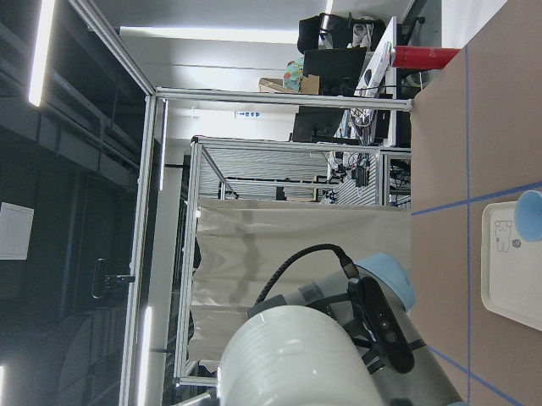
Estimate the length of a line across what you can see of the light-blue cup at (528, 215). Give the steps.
Physical size ≈ 7.4 cm
Opposite edges: (528, 191), (528, 240)
Size in pixels = 240 - 191 = 49 px
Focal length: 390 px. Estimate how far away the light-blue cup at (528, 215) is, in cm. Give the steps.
Distance from the camera = focal length × physical size / size in pixels = 390 × 7.4 / 49 = 58.9 cm
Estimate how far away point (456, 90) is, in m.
1.030
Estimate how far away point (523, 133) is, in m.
0.739
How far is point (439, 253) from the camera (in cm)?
109.0
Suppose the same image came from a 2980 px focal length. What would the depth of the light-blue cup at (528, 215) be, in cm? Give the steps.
Distance from the camera = focal length × physical size / size in pixels = 2980 × 7.4 / 49 = 450.0 cm
